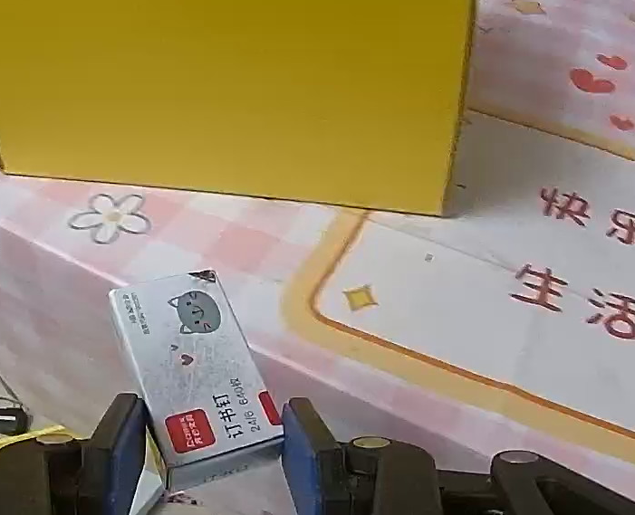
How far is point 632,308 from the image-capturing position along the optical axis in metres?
0.293

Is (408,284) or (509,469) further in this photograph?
(408,284)

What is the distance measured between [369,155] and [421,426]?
0.127m

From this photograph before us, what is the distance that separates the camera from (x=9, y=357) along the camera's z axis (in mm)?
433

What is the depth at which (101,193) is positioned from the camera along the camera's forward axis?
0.341 meters

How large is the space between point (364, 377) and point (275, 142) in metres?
0.118

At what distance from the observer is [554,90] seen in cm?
43.2

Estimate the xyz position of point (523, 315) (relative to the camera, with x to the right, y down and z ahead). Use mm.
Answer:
(91, 25, 289)

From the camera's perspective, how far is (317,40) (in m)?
0.272

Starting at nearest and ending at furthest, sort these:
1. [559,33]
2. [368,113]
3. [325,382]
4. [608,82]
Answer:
[325,382] < [368,113] < [608,82] < [559,33]

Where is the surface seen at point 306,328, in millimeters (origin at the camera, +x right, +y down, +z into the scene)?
(-4, 29, 281)

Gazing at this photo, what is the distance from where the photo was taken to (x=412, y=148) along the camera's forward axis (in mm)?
304

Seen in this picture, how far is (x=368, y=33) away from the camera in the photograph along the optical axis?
0.874ft

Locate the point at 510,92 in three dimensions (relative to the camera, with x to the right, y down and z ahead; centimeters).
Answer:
(12.9, -10.7, 42.5)

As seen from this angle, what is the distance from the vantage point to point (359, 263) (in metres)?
0.309

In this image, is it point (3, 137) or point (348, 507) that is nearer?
point (348, 507)

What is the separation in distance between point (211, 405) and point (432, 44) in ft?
0.627

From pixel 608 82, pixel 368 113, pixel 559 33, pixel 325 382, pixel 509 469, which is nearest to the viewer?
pixel 509 469

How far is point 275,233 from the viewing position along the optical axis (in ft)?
1.056

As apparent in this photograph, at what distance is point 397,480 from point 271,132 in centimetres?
24.1

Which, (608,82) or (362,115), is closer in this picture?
(362,115)

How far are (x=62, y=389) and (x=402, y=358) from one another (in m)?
0.242

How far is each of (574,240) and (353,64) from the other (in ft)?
0.468
